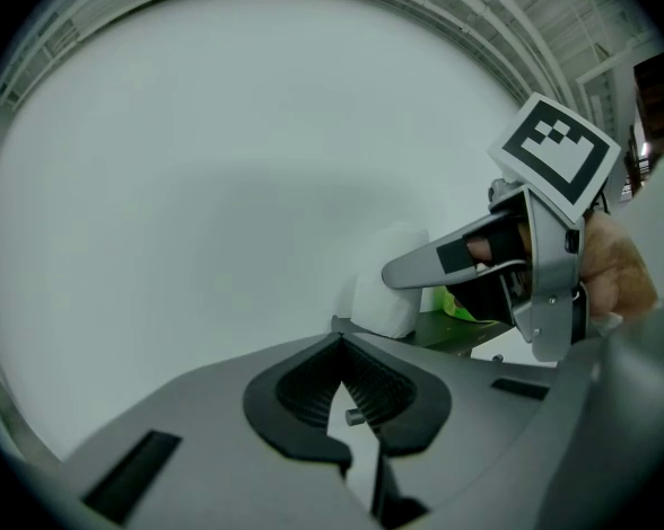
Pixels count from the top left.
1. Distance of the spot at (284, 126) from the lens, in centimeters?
18.6 cm
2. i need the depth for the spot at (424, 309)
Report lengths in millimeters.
240 mm
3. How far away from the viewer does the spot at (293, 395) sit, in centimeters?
6.7 cm
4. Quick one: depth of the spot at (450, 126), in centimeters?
25.9 cm
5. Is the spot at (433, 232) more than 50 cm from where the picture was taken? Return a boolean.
false
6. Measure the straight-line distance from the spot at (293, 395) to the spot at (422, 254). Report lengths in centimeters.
11.4 cm
